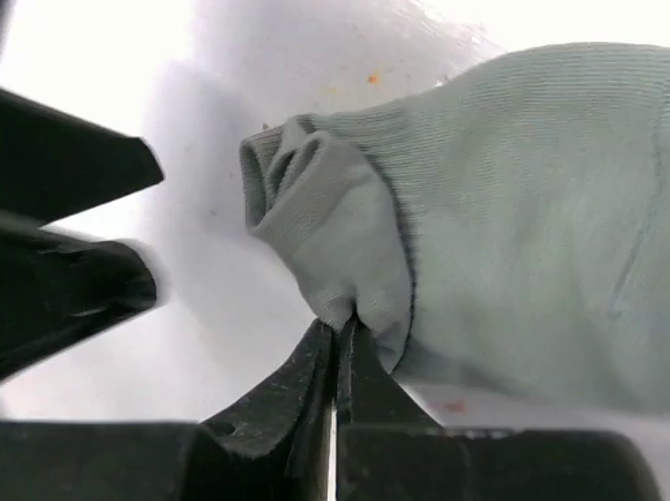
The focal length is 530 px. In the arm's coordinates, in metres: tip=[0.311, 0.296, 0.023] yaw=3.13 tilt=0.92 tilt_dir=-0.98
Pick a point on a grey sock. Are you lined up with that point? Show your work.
Grey sock: at (552, 216)
Going straight down, the gripper lands at: (359, 324)
Offset right in the image ≈ 0.055 m
Offset up in the image ≈ 0.035 m
Image right, in the arm's axes = (cos(yaw), sin(yaw)) = (cos(3.13), sin(3.13)) = (-1.000, 0.012)
Image up, in the arm's axes = (-sin(yaw), cos(yaw)) = (-0.012, -1.000)
Move = offset right × image right + offset up × image up = 0.055 × (-1.000, 0.012) + 0.035 × (-0.012, -1.000) = (-0.055, -0.034) m
New position = tip + move = (0.311, 0.296) + (-0.055, -0.034) = (0.256, 0.262) m
Length of the move = √((-0.055)² + (-0.034)²) = 0.065 m
Lined up (within 0.02 m)? 0.065 ≥ 0.02, so no
